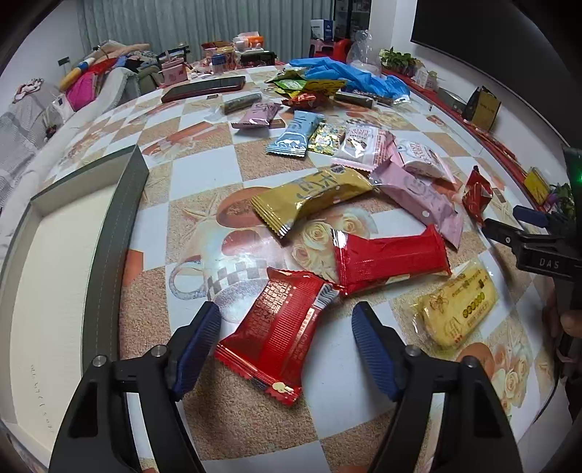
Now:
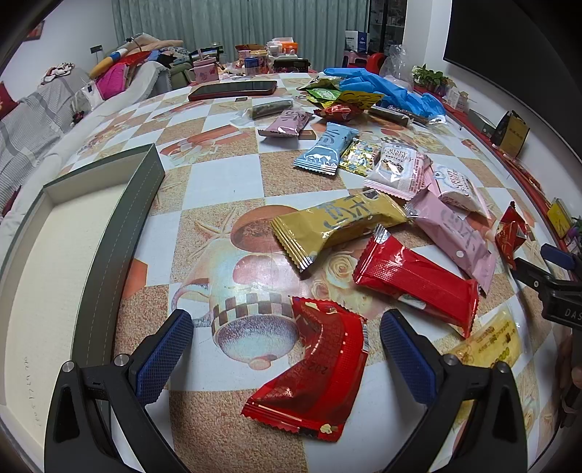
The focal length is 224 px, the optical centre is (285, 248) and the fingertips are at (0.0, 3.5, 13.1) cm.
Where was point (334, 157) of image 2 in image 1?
[303, 141]
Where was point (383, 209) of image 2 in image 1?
[349, 180]
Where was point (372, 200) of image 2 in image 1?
[339, 174]
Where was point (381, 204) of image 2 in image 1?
[347, 177]
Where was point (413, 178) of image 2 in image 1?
[376, 152]
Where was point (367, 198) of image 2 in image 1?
[334, 172]
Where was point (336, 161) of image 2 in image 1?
[305, 144]
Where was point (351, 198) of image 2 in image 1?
[319, 173]
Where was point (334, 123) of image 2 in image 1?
[301, 111]
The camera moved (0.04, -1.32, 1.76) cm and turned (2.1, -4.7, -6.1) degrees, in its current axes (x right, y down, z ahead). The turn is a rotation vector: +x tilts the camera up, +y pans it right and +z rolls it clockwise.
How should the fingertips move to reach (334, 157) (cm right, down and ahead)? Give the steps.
Match in image 1: (303, 141)
Lens distortion: small
Corrected for the turn = (303, 141) rotated by (-2.1, 4.7, 6.1) degrees = (332, 153)
Shift in y = 153 - 157 = -4 px, too small to triangulate
Depth ≈ 17.6 cm
Right of the camera ≈ 4.2 cm
Down from the camera ≈ -7.7 cm
Offset = (right, down, depth) - fingertips = (4.2, -7.7, 17.6) - (0.0, 3.5, 13.1) = (4.2, -11.2, 4.5) cm
Would the fingertips close on that exact spot? no
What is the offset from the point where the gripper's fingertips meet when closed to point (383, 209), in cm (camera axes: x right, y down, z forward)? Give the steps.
Match in image 1: (349, 180)
Lens distortion: small
Corrected for the turn = (349, 180) rotated by (-2.1, 4.7, 6.1) degrees = (375, 195)
Shift in y = 195 - 209 = -14 px
Pixels from centre = 195 - 248 = -53 px
Depth = (focal length × move down - pixels from centre × move ahead) / shift = (224 × (-1.32) - (-53) × 1.76) / (-14) = (-295.68 - (-93.28)) / (-14) = -202.4 / (-14) = 14.5 cm
Right of the camera ≈ 6.9 cm
Down from the camera ≈ -2.8 cm
Offset = (right, down, depth) - fingertips = (6.9, -2.8, 14.5) - (0.0, 3.5, 13.1) = (6.9, -6.3, 1.4) cm
Would the fingertips close on that exact spot? no
